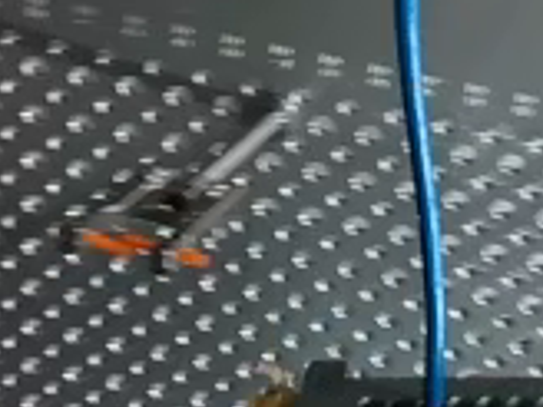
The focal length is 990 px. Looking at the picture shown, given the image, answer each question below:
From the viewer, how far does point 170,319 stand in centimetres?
46.3

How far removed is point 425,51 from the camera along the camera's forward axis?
15.69 inches

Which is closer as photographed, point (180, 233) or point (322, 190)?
point (180, 233)

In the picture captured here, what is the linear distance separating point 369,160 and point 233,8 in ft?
0.26

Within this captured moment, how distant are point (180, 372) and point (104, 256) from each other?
63mm

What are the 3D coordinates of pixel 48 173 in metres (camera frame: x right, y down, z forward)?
(-0.094, -0.012, 0.455)

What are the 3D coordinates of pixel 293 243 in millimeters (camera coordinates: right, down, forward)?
(9, 17, 437)

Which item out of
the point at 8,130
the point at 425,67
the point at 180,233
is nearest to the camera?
the point at 180,233

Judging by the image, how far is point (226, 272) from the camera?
44.9cm

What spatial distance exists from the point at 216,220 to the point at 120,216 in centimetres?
2.8

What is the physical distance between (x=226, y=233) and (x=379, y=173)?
73 millimetres

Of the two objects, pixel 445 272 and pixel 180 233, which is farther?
pixel 445 272

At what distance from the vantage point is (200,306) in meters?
0.46

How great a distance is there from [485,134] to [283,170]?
8.7cm

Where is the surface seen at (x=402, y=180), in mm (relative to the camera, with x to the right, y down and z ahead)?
(54, -10, 416)

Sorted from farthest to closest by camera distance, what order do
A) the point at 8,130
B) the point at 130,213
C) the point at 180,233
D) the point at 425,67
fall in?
the point at 8,130 > the point at 425,67 > the point at 130,213 > the point at 180,233

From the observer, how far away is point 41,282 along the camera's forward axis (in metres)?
0.47

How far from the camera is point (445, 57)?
0.40 m

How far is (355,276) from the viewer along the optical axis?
43.4cm

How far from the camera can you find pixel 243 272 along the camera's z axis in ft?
1.47

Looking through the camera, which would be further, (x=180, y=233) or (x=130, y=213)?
(x=130, y=213)

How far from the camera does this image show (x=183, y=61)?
425mm

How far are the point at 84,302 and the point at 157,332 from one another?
3.5 cm
